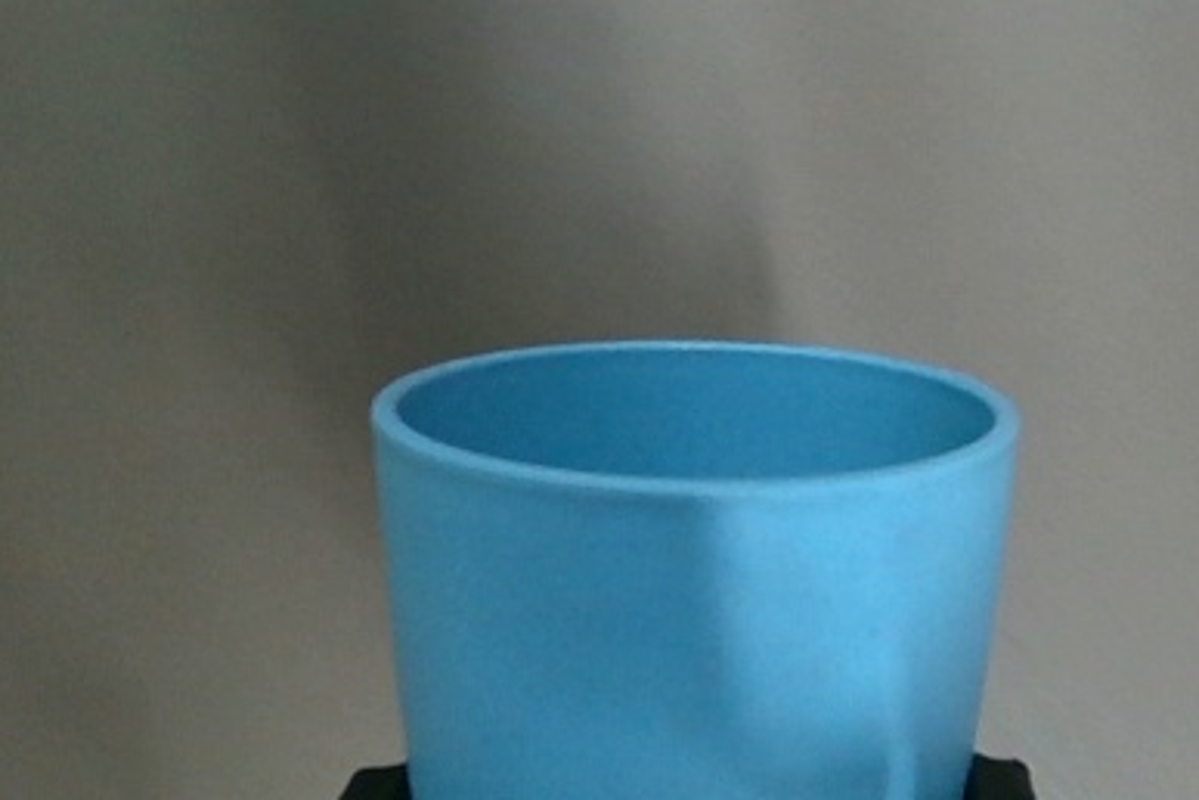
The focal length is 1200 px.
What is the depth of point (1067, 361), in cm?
25.1
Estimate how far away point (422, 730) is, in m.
0.135
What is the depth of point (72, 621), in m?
0.235
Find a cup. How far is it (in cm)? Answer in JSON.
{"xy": [692, 572], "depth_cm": 11.5}
